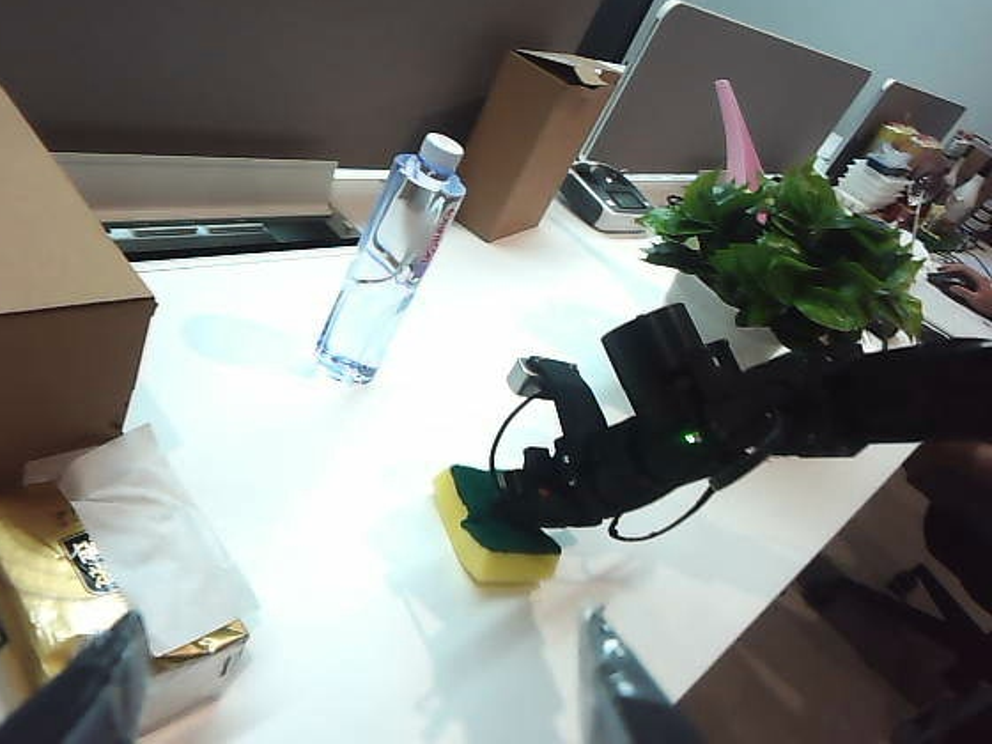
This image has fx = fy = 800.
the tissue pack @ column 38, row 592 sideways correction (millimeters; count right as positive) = -187
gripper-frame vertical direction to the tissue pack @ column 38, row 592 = down
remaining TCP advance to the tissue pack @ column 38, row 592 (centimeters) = 21.2
